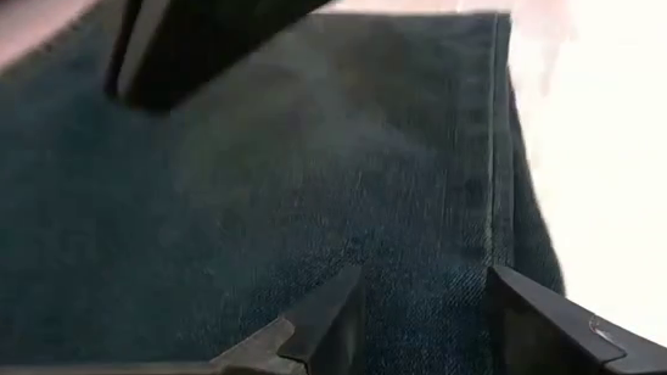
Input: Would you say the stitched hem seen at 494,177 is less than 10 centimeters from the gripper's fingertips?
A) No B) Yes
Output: B) Yes
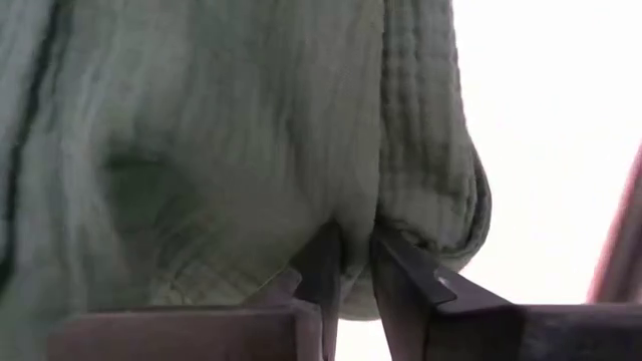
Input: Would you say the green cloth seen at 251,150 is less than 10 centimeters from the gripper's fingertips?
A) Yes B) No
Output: A) Yes
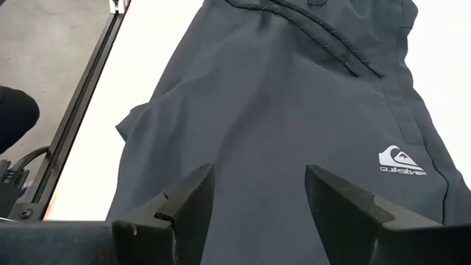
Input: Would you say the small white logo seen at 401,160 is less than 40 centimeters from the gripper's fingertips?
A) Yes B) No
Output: A) Yes
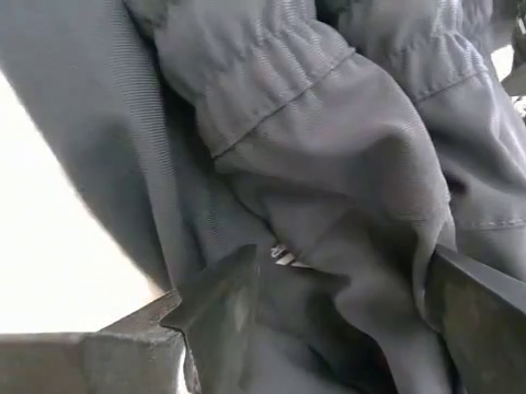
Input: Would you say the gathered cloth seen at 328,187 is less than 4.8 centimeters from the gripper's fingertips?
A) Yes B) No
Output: A) Yes
